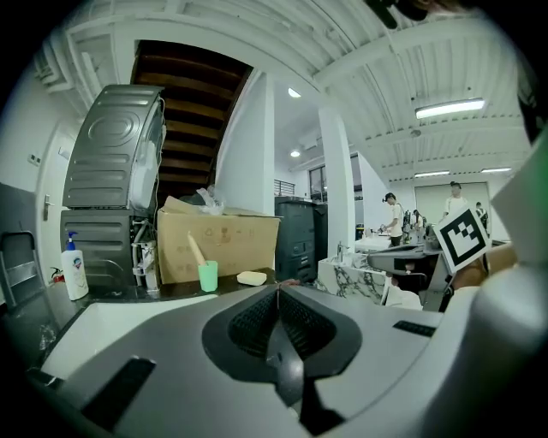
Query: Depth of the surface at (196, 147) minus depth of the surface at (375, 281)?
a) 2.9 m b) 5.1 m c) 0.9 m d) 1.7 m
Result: c)
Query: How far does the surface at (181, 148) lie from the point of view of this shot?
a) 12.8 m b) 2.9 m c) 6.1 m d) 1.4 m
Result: d)
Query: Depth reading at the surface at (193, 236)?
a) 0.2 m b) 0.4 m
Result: b)
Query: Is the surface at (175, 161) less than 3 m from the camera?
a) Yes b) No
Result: a)
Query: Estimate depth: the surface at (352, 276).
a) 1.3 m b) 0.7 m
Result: b)
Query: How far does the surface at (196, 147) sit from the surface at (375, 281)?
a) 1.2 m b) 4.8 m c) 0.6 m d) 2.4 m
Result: d)
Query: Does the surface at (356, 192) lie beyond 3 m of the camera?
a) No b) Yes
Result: b)
